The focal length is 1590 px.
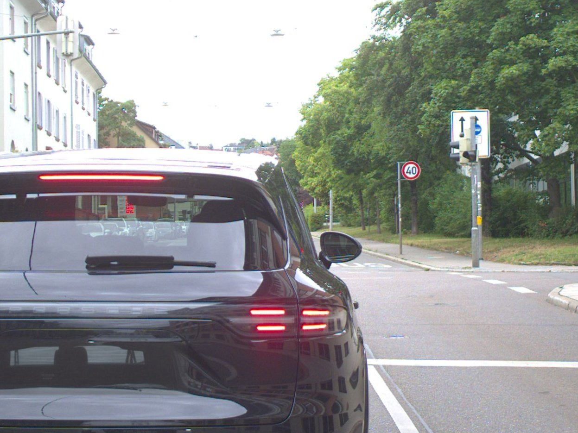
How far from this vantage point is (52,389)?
527cm

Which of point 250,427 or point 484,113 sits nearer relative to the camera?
point 250,427

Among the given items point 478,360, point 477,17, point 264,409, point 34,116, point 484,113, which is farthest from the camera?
point 34,116

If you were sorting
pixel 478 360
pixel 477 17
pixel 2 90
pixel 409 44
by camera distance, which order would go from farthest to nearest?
pixel 2 90
pixel 409 44
pixel 477 17
pixel 478 360

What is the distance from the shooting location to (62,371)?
5276 mm

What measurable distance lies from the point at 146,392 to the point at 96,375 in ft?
0.64

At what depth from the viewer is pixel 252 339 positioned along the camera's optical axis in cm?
538

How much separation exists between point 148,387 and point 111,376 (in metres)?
0.13

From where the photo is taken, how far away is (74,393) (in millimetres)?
5322

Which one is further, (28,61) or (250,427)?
(28,61)

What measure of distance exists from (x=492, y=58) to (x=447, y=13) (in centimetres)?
853

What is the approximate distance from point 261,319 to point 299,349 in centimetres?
21

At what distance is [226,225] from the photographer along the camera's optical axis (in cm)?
532

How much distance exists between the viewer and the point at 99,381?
530cm

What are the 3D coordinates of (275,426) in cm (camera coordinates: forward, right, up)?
(536, -5, -71)

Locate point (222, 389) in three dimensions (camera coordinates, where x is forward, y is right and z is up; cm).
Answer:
(523, -22, -57)

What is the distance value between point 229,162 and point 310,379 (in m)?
1.55

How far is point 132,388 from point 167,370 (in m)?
0.14

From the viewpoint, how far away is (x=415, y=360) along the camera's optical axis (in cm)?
1442

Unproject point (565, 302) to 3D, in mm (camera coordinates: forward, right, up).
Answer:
(21584, 3747, -1160)

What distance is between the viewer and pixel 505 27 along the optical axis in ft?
143

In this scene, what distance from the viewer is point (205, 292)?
5377mm

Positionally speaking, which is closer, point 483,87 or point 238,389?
point 238,389
